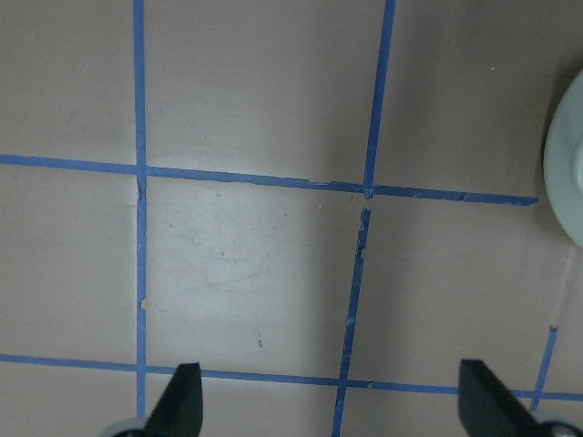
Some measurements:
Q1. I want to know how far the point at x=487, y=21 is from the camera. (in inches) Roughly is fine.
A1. 16 inches, roughly.

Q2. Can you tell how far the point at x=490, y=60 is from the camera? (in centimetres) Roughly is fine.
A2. Roughly 42 centimetres.

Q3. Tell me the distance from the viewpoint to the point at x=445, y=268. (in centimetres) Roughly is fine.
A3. Looks like 47 centimetres.

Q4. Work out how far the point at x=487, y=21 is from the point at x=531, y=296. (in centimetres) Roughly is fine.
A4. About 30 centimetres apart.

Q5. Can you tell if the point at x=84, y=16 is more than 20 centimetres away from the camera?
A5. yes

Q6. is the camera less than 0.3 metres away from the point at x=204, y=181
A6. no

